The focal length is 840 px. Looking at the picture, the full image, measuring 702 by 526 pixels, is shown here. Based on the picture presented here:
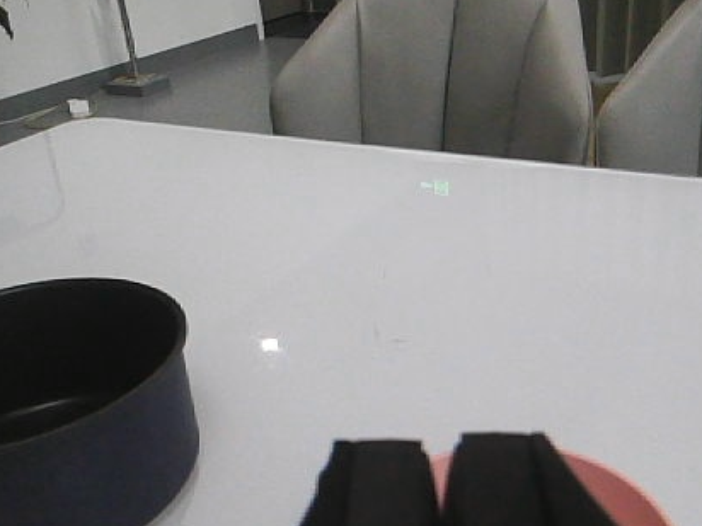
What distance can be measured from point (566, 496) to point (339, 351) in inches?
19.73

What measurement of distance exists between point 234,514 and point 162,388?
8.0cm

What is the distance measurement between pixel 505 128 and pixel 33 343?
0.814 m

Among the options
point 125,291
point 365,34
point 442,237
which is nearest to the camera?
point 125,291

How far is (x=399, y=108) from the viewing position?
50.54 inches

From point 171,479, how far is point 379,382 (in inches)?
6.09

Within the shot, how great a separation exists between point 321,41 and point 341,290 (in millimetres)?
683

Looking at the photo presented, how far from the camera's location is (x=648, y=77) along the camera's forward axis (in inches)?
41.47

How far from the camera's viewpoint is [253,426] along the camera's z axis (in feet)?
1.712

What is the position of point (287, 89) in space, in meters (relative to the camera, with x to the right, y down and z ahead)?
(-0.093, -0.257, 1.257)

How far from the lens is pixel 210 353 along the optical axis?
23.97 inches

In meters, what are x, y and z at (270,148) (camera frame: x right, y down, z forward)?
(-0.098, -0.139, 1.038)

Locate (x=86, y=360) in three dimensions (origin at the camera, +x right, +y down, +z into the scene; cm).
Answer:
(-16.9, 6.3, 55.7)

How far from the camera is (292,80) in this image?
1257mm

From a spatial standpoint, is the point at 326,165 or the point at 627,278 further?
the point at 326,165

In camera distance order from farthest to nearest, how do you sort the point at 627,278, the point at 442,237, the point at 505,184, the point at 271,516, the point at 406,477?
1. the point at 505,184
2. the point at 442,237
3. the point at 627,278
4. the point at 271,516
5. the point at 406,477

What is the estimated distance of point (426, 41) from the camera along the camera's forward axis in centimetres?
125.9

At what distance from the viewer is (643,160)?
1.063 meters

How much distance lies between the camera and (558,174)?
87.9cm

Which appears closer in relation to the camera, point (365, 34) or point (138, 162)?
point (138, 162)

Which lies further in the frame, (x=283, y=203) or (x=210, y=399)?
(x=283, y=203)

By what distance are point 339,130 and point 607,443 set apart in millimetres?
882

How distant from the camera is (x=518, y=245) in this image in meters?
0.731
